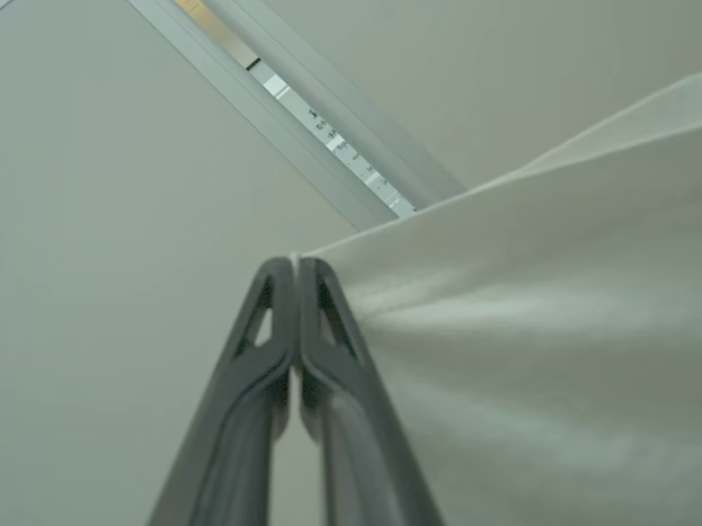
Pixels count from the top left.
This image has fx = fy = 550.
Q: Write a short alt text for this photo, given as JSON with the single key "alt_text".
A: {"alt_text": "A grey two-fingered gripper holds the corner of a white cloth, with a metal rail running diagonally across the pale surface behind it."}
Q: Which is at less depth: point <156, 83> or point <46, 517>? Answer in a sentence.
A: Between point <156, 83> and point <46, 517>, the lens is nearest to point <46, 517>.
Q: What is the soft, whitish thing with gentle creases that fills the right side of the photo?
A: It is a piece of white cloth.
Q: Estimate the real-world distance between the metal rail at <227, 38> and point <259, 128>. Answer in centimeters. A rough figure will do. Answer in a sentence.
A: The metal rail at <227, 38> and point <259, 128> are 10 centimeters apart.
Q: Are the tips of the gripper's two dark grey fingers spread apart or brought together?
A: Brought together
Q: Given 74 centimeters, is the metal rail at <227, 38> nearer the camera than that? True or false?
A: True
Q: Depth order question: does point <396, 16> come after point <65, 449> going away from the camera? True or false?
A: True
